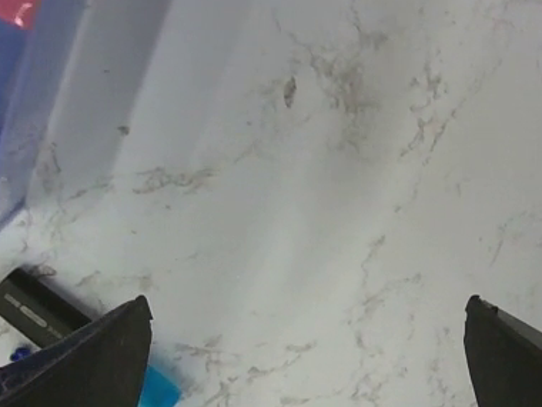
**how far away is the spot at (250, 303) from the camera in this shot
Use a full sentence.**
In this image, the depth of the spot at (250, 303) is roughly 298 millimeters.

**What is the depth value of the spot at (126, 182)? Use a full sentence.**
In this image, the depth of the spot at (126, 182) is roughly 277 millimeters.

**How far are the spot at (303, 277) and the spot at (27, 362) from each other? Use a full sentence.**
Measured in 3D, the distance from the spot at (303, 277) to the spot at (27, 362) is 205 millimeters.

